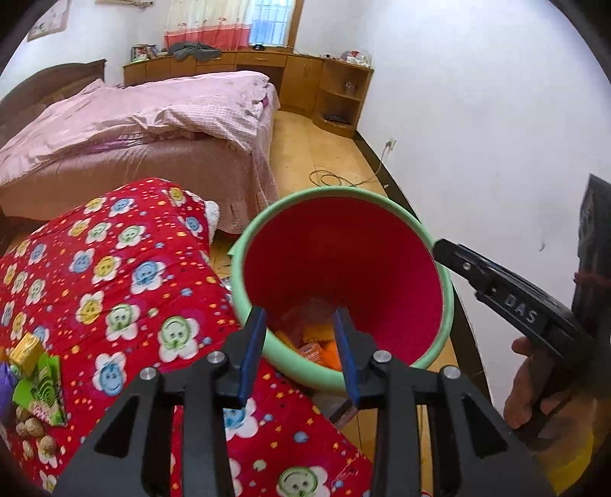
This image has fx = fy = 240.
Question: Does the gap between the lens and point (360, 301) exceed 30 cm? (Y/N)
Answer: Y

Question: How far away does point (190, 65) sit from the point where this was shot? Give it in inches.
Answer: 77.5 in

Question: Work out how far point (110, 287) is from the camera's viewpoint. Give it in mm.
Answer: 171 mm

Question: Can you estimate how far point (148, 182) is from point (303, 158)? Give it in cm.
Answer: 153.3 cm

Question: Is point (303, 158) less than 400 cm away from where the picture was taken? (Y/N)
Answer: Y

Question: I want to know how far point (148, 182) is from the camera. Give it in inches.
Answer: 11.6 in

